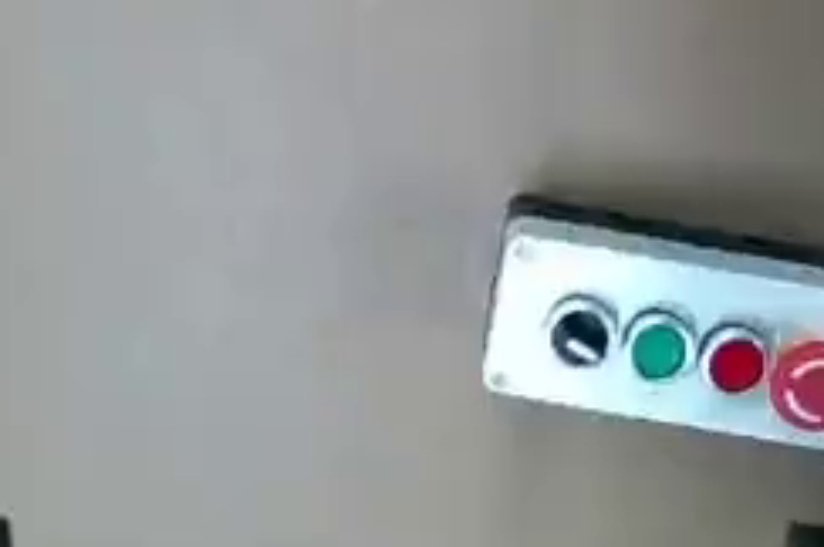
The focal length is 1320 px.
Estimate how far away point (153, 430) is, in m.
0.638
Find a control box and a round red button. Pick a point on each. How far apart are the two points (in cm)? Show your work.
Control box: pixel (626, 319), depth ~ 55.0 cm
Round red button: pixel (822, 379), depth ~ 53.5 cm
Difference across the image ~ 8.2 cm
Depth difference = 55.0 - 53.5 = 1.5 cm
Distance = sqrt(difference across the image**2 + depth difference**2) = sqrt(8.2**2 + 1.5**2) = 8.3 cm
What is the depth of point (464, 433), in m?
0.636
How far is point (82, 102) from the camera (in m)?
0.606
